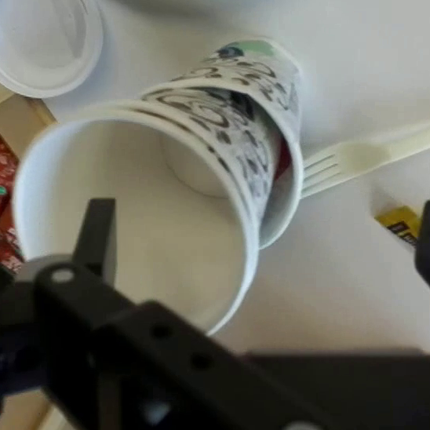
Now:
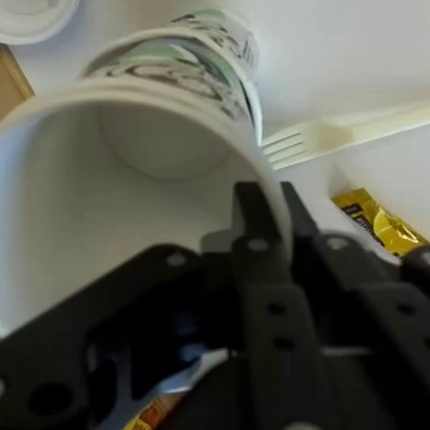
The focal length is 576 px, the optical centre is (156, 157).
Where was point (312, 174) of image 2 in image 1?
[352, 194]
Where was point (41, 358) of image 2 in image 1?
on the gripper
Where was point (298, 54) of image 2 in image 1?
[323, 78]
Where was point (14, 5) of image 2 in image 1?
[41, 60]
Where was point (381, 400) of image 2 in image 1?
on the gripper
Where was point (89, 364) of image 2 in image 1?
on the gripper
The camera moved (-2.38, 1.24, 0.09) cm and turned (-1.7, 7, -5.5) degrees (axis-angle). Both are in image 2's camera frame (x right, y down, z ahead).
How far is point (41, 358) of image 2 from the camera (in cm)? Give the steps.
Same point in image 1: it moves with the camera, so can't triangulate
Depth ≈ 9.1 cm
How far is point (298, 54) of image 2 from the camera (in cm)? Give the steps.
Same point in image 1: (323, 78)
Lens distortion: small
With the camera's turn undone = (323, 78) rotated by (1.7, -7, 5.5) degrees = (257, 76)
Disparity in x = 257 - 298 = -41 px
Pixels from centre = 257 - 156 = 101 px
Depth = (focal length · move right - pixels from centre · move ahead) / disparity = (576 · (-2.38) - 101 · 0.09) / (-41) = (-1370.88 - 9.09) / (-41) = -1379.97 / (-41) = 33.7 cm
